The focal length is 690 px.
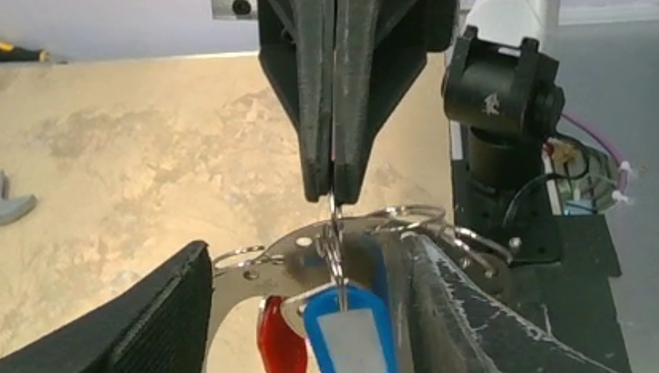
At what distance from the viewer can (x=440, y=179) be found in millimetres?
633

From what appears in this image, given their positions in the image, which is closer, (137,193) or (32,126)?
(137,193)

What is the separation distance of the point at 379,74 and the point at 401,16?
1.6cm

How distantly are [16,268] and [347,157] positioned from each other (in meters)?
0.550

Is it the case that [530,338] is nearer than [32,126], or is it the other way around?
[530,338]

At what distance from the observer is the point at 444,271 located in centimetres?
12.1

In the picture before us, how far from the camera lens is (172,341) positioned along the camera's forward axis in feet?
0.364

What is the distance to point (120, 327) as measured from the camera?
0.095 meters

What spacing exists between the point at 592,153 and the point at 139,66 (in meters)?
0.538

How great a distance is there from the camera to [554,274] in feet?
1.735

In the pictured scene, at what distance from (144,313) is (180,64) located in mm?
766

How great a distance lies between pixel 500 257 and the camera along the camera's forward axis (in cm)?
54.1

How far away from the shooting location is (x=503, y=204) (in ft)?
1.873

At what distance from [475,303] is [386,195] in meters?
0.520

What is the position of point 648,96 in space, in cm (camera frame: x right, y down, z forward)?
(31.8, -9.0, 66.6)

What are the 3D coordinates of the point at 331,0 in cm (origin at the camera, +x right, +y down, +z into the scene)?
(0.1, -4.3, 15.5)

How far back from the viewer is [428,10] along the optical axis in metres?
0.197

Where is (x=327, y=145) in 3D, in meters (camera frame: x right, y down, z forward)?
(0.000, -0.009, 0.152)

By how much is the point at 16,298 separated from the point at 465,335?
22.75 inches

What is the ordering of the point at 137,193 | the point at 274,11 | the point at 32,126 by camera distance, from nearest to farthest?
the point at 274,11 < the point at 137,193 < the point at 32,126

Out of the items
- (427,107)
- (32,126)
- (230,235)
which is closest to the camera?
(230,235)

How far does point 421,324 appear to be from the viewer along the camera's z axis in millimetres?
122

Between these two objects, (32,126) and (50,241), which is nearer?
(50,241)
